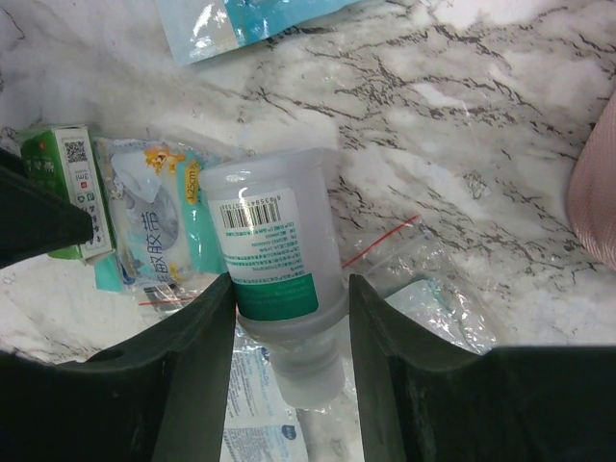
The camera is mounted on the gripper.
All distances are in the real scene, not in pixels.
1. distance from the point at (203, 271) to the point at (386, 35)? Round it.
0.12 m
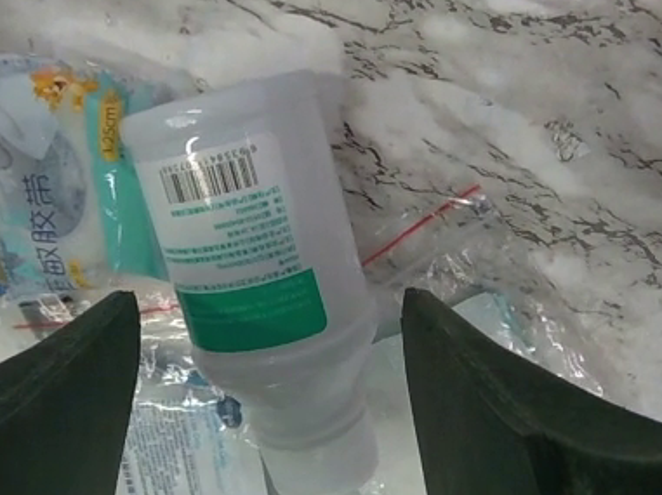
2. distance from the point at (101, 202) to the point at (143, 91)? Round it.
0.03 m
